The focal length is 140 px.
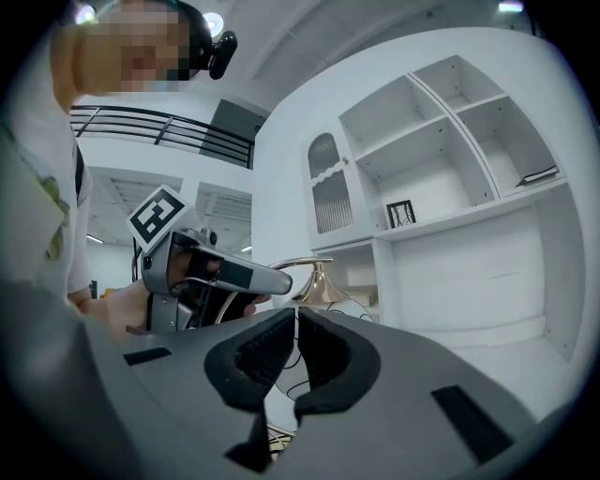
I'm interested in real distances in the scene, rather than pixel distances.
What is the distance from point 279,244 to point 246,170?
1.538 metres

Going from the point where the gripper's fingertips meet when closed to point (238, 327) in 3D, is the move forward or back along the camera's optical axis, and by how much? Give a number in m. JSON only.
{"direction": "back", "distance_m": 0.034}

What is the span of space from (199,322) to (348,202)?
54.8 cm

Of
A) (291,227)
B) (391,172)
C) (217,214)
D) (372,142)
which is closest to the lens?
(391,172)

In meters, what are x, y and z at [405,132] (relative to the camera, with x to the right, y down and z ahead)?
(0.364, -0.364, 0.354)

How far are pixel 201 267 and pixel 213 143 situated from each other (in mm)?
2980

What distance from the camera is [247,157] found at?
2341 millimetres

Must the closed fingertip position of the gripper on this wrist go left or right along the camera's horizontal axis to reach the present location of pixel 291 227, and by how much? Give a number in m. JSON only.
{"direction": "left", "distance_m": 0.072}

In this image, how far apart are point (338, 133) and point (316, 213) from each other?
39.6cm

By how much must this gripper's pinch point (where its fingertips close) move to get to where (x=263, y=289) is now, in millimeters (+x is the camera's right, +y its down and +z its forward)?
(-29, -1, 28)

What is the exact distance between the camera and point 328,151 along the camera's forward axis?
0.607m

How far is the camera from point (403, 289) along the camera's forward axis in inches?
20.67

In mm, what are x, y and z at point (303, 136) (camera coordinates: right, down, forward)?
(31, -978, 1197)

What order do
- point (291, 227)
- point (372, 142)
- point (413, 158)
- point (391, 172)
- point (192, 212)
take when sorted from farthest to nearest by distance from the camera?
point (291, 227)
point (372, 142)
point (391, 172)
point (413, 158)
point (192, 212)

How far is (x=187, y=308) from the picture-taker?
114mm

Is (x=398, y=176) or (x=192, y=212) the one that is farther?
(x=398, y=176)

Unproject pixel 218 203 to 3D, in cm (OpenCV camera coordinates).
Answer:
(-147.7, -61.5, 233.8)

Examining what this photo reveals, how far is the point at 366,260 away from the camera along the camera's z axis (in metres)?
0.683

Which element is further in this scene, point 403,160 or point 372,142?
point 372,142

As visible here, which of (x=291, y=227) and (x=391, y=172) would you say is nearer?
(x=391, y=172)

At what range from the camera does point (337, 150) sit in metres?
0.569

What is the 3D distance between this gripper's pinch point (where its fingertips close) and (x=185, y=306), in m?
0.113

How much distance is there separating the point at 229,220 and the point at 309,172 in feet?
9.927

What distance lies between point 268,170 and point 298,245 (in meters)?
1.173

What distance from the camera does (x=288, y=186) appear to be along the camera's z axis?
131.7 cm

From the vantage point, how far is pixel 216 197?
2080mm

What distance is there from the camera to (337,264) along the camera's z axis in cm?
71.8
